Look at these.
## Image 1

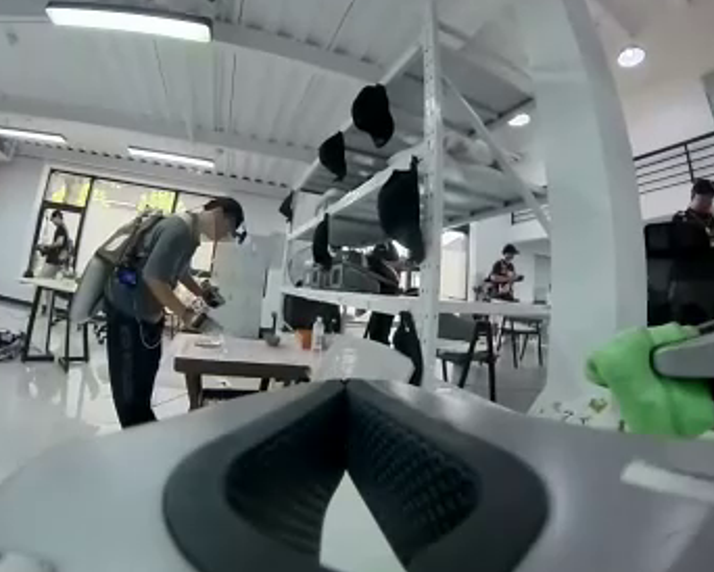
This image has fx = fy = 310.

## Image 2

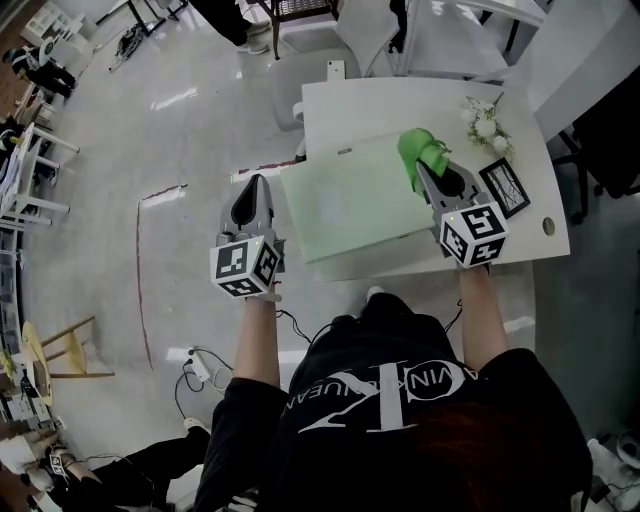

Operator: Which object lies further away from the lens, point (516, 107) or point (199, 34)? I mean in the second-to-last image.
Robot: point (199, 34)
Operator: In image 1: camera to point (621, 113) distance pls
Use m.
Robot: approx. 0.8 metres
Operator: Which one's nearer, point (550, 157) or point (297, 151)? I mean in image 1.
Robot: point (550, 157)
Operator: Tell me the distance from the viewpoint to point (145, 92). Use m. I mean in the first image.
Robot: approx. 2.6 metres
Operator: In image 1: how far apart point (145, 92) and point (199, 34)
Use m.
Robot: approx. 1.8 metres
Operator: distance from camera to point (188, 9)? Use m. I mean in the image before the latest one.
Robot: approx. 1.6 metres
